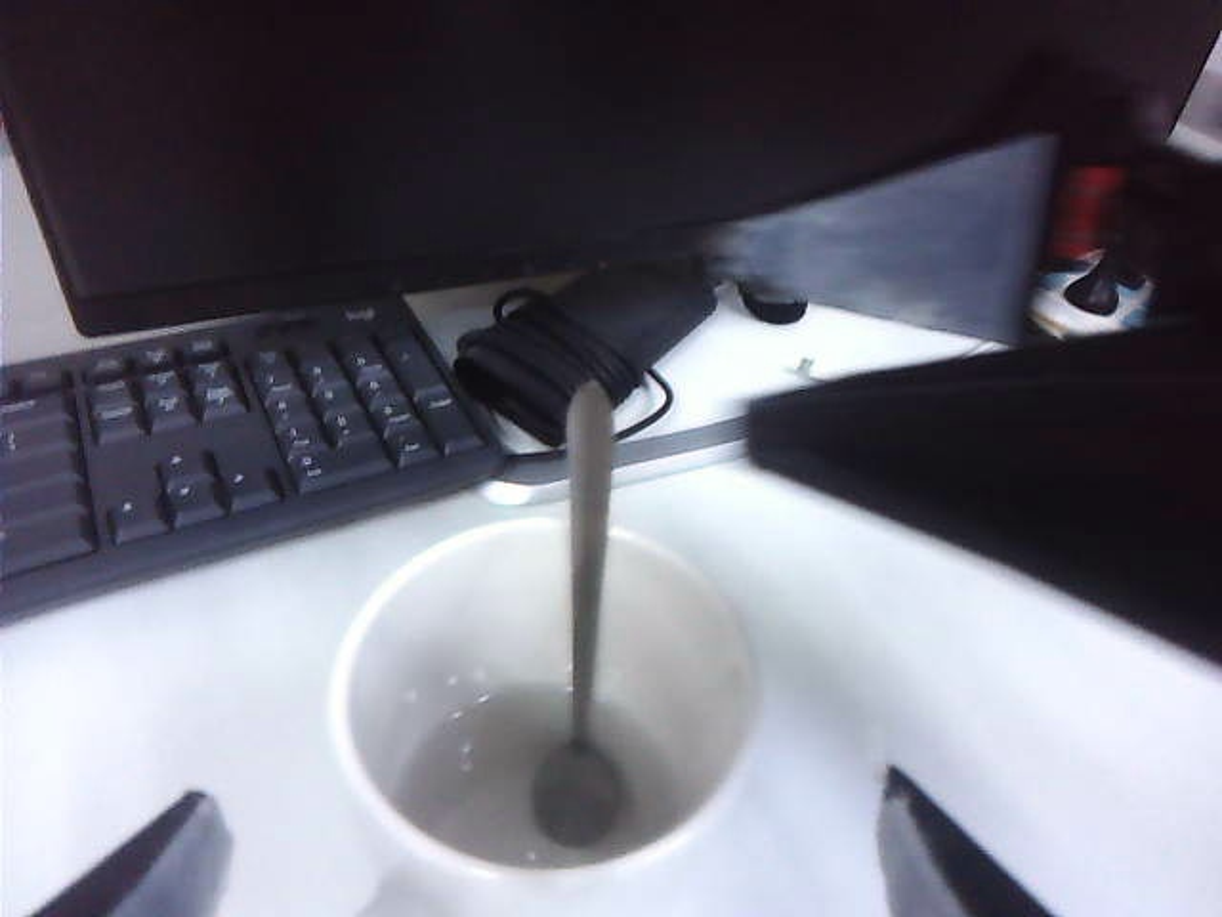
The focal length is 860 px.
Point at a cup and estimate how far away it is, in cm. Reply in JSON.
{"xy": [451, 673], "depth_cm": 21.4}
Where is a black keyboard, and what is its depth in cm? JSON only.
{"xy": [163, 453], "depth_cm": 34.1}
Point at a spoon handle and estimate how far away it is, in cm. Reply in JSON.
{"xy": [587, 425], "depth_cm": 17.3}
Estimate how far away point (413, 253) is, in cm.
32.9
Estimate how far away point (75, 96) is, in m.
0.25
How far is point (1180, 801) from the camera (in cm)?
30.4
